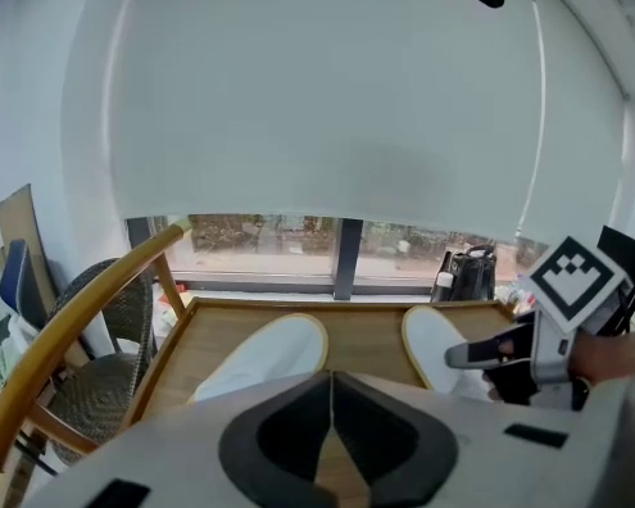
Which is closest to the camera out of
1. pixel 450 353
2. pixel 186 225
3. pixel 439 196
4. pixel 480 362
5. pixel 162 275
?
pixel 480 362

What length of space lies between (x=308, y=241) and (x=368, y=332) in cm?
71.3

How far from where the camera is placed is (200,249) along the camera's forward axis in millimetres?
970

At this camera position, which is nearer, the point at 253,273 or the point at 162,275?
the point at 162,275

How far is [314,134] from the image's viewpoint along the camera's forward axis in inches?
21.12

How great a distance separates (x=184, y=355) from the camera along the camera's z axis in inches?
8.64

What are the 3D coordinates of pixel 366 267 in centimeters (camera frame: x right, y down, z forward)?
(25.5, 6.9, 99.1)

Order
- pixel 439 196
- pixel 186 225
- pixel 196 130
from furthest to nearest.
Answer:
pixel 439 196
pixel 196 130
pixel 186 225

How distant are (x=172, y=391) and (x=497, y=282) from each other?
5.132 feet

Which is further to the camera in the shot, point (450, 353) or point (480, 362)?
point (450, 353)

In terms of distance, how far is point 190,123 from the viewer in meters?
0.498

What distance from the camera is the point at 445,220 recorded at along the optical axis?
649 millimetres

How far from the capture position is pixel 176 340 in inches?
9.35

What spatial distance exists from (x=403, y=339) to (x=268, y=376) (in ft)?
0.686

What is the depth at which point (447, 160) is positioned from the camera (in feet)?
1.865

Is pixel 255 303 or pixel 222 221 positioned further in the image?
pixel 222 221

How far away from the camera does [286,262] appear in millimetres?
969

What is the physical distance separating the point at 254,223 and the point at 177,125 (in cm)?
52.6

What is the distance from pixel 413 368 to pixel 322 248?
775mm

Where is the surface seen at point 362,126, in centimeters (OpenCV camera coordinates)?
(13.0, -38.9, 53.1)

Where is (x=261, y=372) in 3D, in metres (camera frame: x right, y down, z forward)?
(-0.067, 0.134, 0.194)

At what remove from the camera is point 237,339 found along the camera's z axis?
0.257 m

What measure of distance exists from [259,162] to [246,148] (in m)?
0.058
